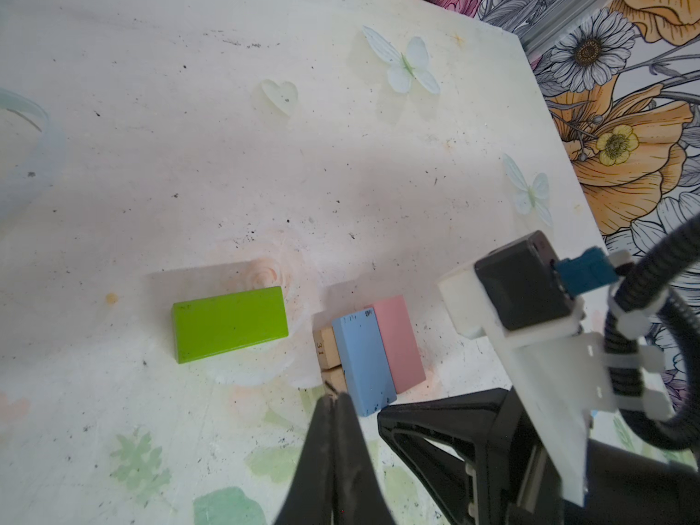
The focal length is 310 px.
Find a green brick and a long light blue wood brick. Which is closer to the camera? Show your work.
Green brick: at (231, 322), depth ≈ 17.5 cm
Long light blue wood brick: at (357, 333), depth ≈ 21.2 cm
Depths: 17.5 < 21.2
Closer: green brick
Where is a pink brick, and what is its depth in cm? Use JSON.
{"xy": [391, 310], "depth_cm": 23.0}
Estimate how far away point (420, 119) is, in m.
0.361
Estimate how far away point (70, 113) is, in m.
0.192
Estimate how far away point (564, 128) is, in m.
0.612
